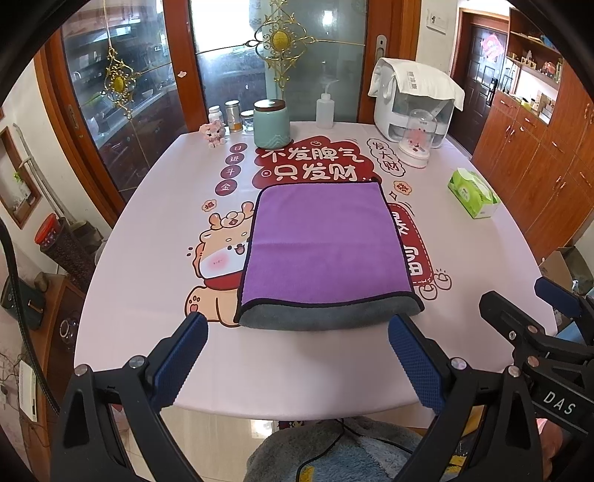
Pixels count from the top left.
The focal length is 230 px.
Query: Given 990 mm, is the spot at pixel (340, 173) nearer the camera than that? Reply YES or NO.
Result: YES
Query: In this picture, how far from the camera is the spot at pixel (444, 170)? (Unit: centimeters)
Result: Depth: 58.7 cm.
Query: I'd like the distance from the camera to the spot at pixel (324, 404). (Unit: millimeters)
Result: Maybe 258 mm.
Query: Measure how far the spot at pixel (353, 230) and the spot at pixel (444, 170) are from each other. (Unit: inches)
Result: It comes to 17.9 in.
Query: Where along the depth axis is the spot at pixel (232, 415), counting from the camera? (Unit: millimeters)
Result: Somewhere near 249 mm.
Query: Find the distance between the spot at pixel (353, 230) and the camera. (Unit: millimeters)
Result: The depth is 431 mm.
